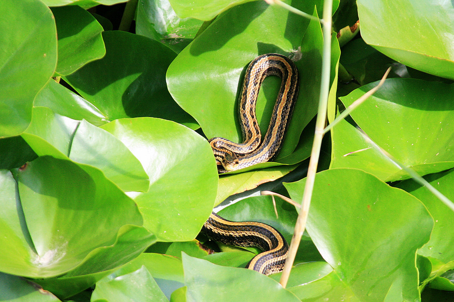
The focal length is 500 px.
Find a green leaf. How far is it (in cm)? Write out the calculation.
Pixel: (130, 79)
Edge pixels: (89, 63), (196, 126)
Apparent size = sqrt((196 - 89)^2 + (126 - 63)^2) = 124 px
Real size: about 14.2 cm
Depth = focal length * real size / apparent size = 500 * 14.2 / 124 = 57.3 cm
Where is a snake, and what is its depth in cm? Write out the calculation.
Pixel: (254, 156)
Edge pixels: (247, 267), (270, 53)
Apparent size = sqrt((270 - 247)^2 + (267 - 53)^2) = 215 px
Real size: about 26.6 cm
Depth = focal length * real size / apparent size = 500 * 26.6 / 215 = 61.9 cm
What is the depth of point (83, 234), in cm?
38.9
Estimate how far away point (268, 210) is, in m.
0.55
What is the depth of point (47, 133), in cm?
42.7
